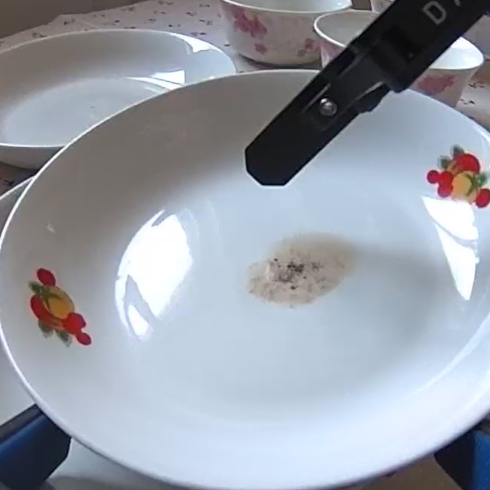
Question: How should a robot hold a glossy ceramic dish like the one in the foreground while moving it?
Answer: Firmly but gently, by the rim

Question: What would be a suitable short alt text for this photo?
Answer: Stained white dish beneath a black gripper part

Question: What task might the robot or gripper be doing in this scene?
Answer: It may be handling or cleaning a soiled dish.

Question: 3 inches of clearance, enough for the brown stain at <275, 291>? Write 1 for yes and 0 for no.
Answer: 1

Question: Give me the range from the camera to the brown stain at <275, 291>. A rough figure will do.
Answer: around 7 inches

